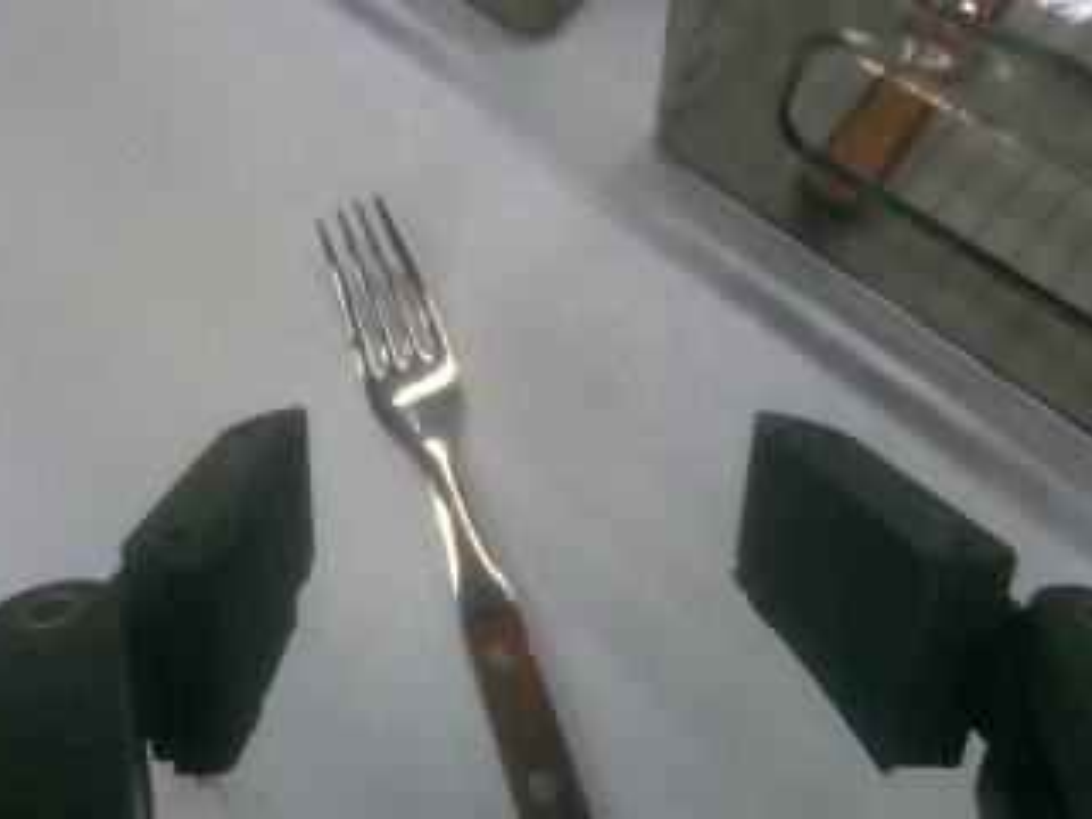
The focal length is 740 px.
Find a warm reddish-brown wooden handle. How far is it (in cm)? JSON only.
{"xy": [547, 772], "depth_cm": 15.4}
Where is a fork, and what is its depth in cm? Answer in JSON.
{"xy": [394, 322], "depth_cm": 19.7}
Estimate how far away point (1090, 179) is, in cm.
11.8
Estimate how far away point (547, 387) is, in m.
0.186
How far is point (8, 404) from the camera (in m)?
0.209
